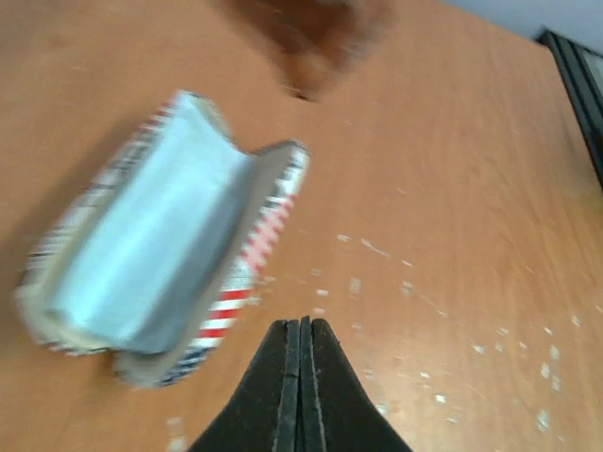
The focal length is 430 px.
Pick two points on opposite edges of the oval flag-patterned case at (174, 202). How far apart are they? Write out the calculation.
True size ≈ 15.5 cm
Edges: (104, 351), (218, 111)
Apparent size = sqrt((218 - 104)^2 + (351 - 111)^2) = 266 px
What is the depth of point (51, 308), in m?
0.181
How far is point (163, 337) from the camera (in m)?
0.209
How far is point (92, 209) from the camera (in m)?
0.200
